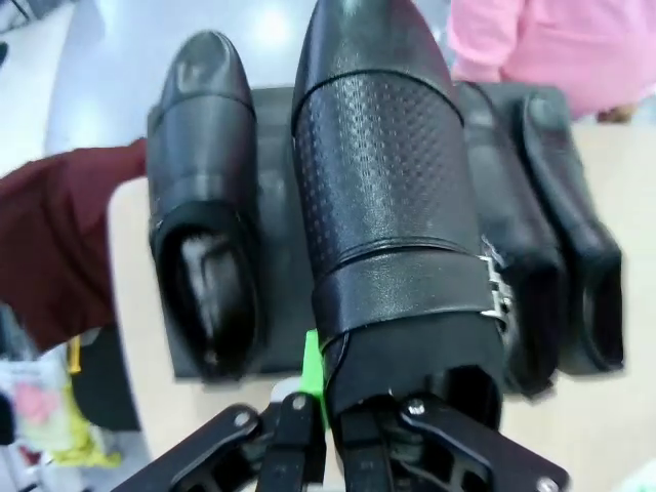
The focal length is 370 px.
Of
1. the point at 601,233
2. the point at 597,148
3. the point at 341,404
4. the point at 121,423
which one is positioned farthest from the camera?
the point at 121,423

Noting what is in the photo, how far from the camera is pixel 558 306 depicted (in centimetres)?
23.8

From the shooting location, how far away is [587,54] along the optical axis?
15.52 inches

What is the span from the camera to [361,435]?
89mm

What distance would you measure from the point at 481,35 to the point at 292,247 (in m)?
0.412

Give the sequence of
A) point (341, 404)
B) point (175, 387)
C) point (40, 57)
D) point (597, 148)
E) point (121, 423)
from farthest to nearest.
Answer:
point (40, 57)
point (121, 423)
point (597, 148)
point (175, 387)
point (341, 404)

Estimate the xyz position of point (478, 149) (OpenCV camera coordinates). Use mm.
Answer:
(121, -85, 283)

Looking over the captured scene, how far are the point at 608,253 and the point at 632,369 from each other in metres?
0.346

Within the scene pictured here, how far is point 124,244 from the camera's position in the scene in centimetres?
39.0

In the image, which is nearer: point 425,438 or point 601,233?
point 425,438

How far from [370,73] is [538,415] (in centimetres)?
46.1

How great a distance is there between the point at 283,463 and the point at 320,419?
2.5cm

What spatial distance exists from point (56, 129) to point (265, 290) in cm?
174.5

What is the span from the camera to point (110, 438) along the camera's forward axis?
1079 millimetres

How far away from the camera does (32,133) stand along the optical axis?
4.445 ft

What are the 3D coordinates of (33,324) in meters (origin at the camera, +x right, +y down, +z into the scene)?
(-0.703, 0.170, 0.669)

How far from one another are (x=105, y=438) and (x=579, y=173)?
4.944 ft

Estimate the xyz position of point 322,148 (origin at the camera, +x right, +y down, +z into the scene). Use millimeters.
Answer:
(-3, -37, 129)

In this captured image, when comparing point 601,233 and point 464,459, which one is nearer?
point 464,459

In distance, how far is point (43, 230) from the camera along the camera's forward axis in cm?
57.9

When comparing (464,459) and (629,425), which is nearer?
(464,459)

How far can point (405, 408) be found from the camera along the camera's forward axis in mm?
96

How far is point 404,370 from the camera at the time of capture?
100 millimetres
